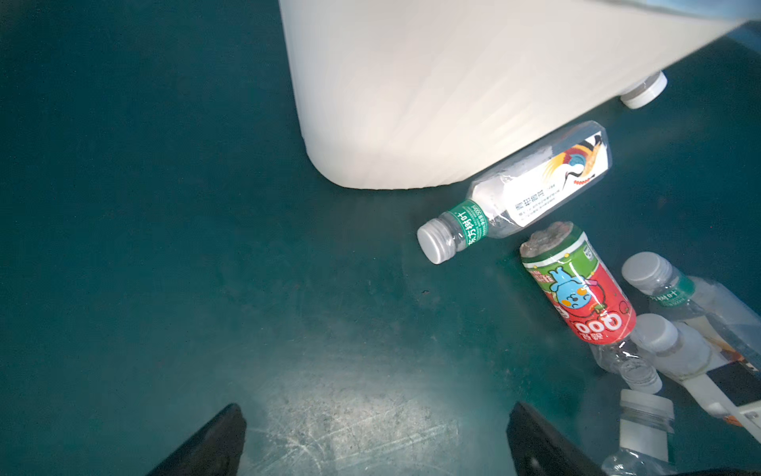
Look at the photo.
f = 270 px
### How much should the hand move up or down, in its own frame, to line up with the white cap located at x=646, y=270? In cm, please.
down: 7.1 centimetres

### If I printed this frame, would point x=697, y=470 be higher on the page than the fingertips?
no

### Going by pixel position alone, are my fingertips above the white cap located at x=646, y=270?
no

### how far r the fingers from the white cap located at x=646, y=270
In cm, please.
38.4 centimetres

